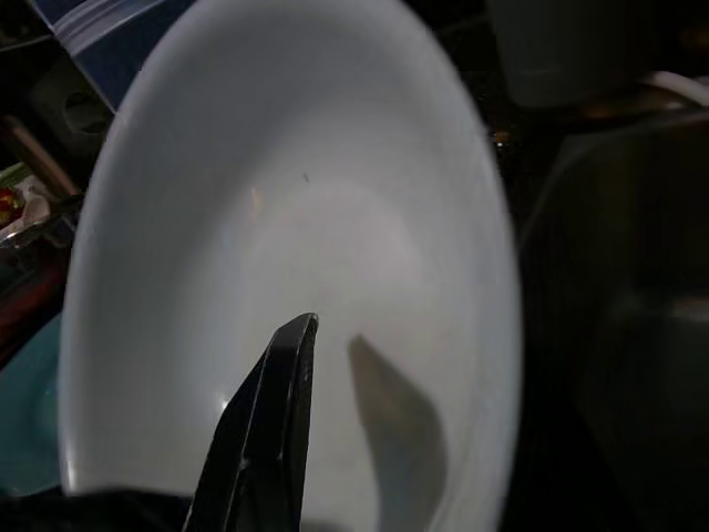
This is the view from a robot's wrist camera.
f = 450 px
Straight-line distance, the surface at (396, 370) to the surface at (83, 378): 105 mm.
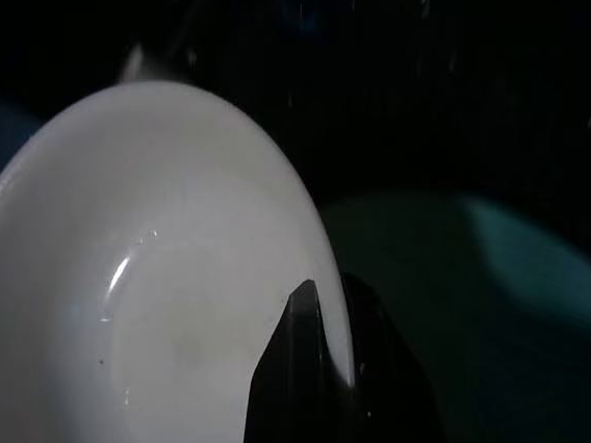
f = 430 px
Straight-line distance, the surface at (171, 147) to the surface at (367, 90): 147 mm.
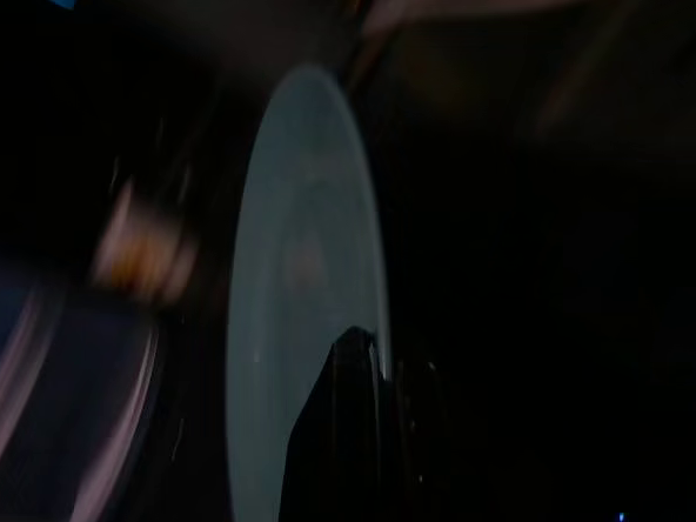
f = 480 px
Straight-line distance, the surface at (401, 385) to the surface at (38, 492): 440 mm.
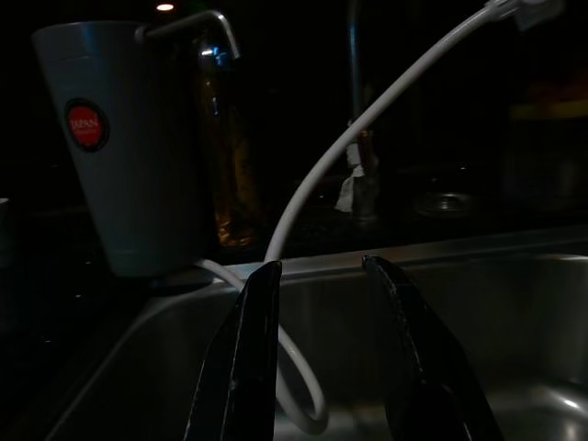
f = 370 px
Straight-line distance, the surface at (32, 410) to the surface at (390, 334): 274 mm.
